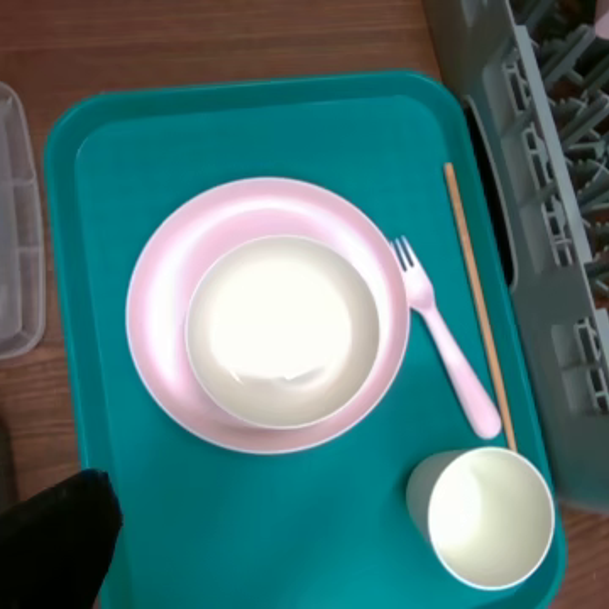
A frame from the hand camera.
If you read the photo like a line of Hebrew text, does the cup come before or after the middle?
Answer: before
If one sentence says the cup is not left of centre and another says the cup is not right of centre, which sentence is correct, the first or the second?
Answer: the first
